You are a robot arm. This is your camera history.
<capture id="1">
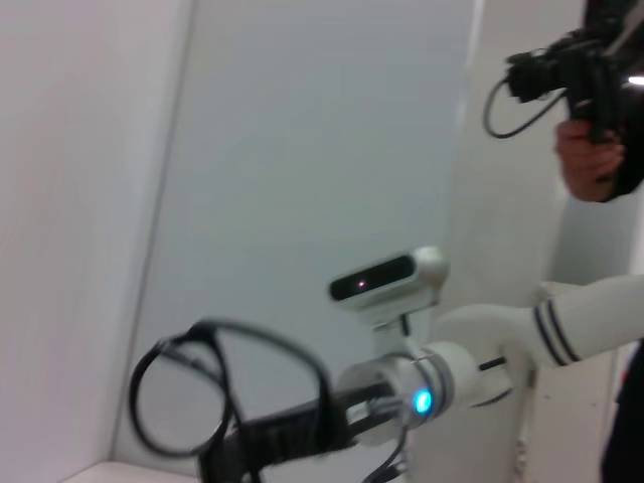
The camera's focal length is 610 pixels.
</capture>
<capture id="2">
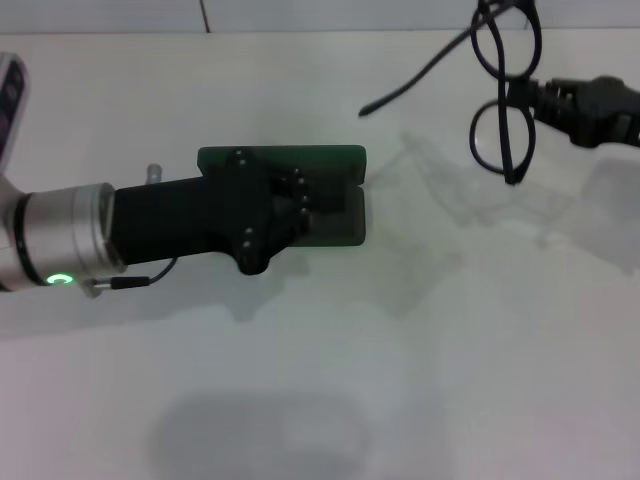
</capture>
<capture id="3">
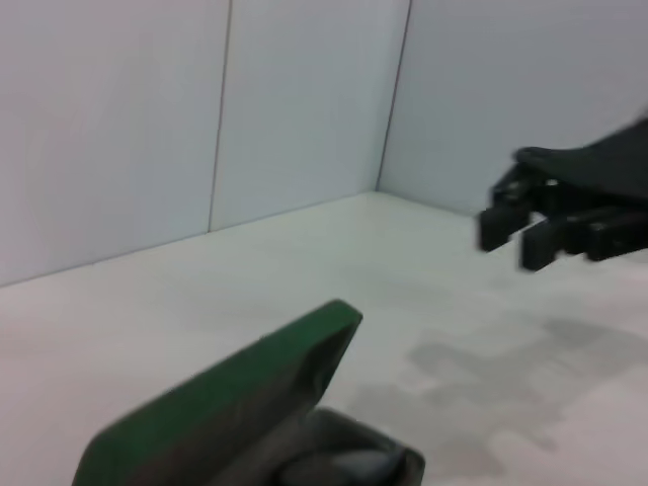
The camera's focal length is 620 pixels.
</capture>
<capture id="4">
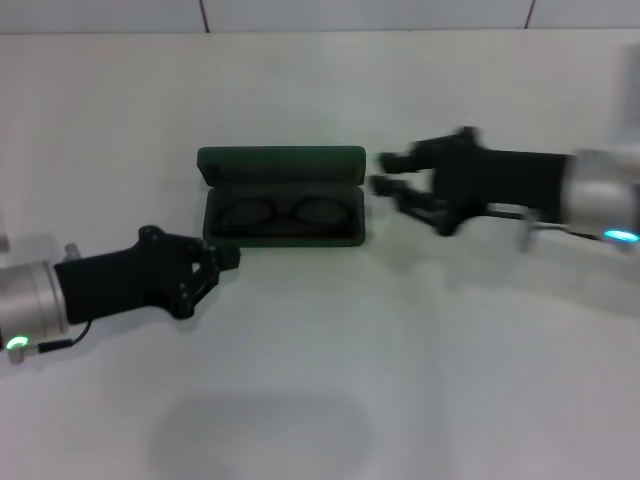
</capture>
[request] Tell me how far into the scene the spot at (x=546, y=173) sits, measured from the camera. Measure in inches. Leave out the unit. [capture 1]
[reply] 80.3
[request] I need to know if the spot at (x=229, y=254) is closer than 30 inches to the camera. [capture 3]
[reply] yes
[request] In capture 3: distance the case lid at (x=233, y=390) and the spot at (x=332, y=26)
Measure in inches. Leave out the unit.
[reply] 22.9
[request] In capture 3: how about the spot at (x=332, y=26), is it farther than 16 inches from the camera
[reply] yes
